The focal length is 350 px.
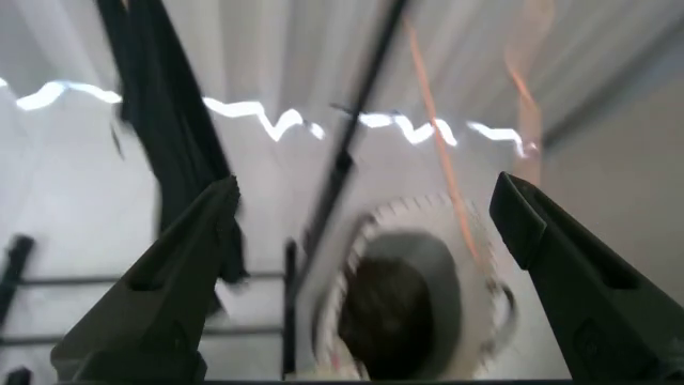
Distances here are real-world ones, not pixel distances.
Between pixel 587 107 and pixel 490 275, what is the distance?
1.043 metres

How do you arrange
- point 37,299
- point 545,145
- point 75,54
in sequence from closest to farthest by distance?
point 37,299
point 75,54
point 545,145

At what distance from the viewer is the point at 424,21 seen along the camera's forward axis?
3.495 ft

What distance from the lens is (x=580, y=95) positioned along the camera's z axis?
137.4 cm

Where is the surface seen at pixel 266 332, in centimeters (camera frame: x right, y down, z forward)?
(-20.7, 40.0, 98.0)

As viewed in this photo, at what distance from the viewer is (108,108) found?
46.91 inches

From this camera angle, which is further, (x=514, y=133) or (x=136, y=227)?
(x=514, y=133)

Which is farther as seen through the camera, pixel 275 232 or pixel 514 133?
pixel 514 133

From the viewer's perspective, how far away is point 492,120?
59.98 inches

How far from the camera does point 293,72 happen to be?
1140mm

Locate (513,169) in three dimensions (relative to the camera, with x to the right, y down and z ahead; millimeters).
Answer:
(788, -102, 1549)

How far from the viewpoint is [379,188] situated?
1.315 metres

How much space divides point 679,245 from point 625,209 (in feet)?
0.541

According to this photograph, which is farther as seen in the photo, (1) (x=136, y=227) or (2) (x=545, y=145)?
(2) (x=545, y=145)

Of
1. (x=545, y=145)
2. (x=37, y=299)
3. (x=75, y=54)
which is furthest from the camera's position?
(x=545, y=145)

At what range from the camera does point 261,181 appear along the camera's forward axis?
3.969 feet

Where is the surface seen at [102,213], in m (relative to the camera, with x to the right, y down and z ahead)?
(-0.712, 0.064, 1.024)

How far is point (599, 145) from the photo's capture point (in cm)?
115.8

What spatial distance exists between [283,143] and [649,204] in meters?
1.197

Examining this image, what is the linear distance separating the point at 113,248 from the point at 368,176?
34.03 inches

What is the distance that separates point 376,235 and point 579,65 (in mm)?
1071

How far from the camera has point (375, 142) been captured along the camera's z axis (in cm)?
141.0

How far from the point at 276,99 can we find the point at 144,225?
1.952 ft
